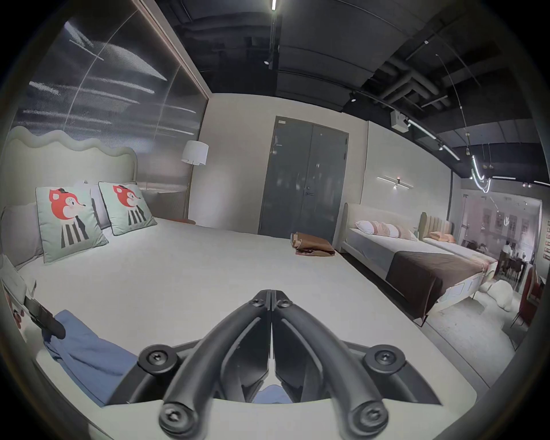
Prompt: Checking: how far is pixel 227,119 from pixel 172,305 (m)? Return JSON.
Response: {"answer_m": 3.1}

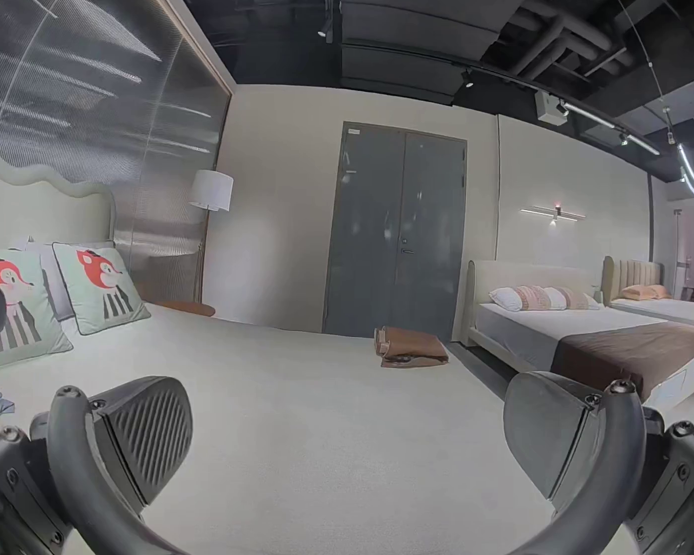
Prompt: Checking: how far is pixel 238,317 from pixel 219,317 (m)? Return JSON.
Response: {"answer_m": 0.2}

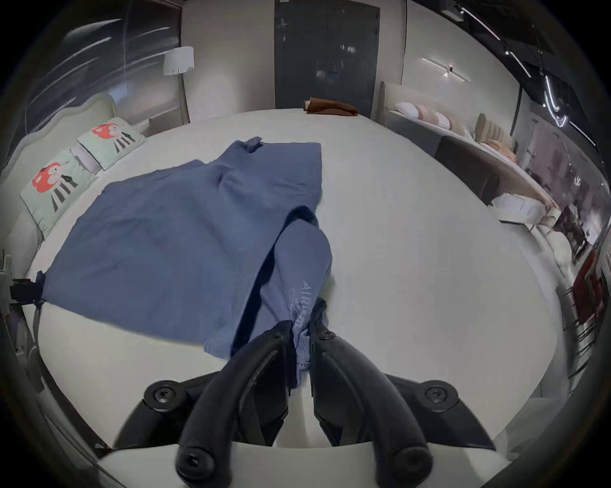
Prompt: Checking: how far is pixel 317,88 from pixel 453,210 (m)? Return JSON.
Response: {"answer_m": 2.8}

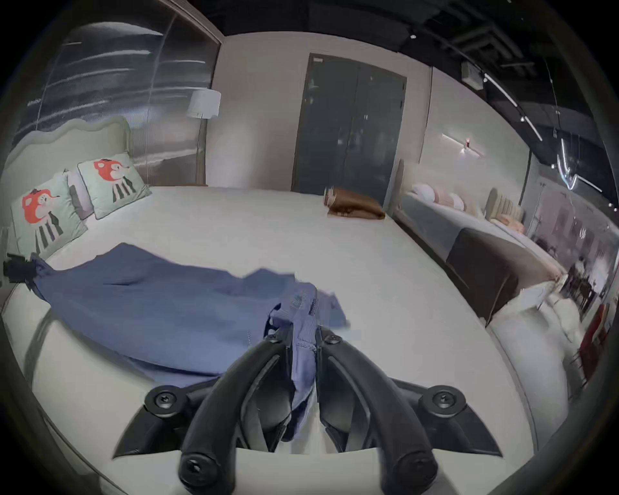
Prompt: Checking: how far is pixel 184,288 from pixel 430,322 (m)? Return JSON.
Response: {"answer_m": 0.5}

